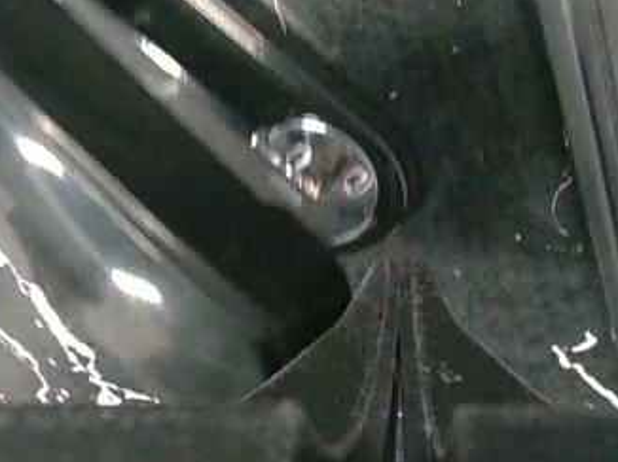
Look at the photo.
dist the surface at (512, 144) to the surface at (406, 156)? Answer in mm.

22 millimeters

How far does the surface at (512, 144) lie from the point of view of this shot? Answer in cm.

14.3 centimeters

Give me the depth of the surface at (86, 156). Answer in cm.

16.3 centimeters

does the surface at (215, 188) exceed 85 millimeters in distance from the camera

yes

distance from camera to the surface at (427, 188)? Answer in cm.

15.4 centimeters

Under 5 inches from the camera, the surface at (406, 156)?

no

